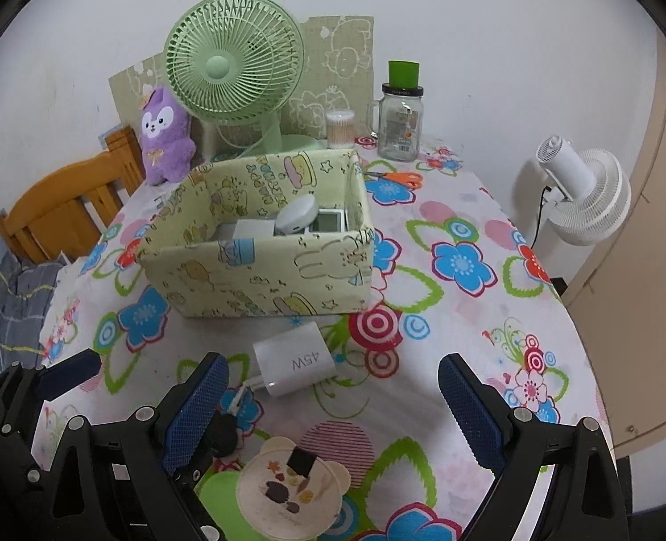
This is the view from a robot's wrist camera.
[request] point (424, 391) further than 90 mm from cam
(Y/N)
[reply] Y.
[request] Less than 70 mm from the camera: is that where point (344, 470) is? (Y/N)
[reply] N.
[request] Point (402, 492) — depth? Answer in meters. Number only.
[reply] 0.145
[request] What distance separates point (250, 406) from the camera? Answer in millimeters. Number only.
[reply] 198
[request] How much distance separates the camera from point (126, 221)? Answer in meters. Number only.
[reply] 0.405
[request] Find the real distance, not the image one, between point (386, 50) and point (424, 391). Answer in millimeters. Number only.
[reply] 586
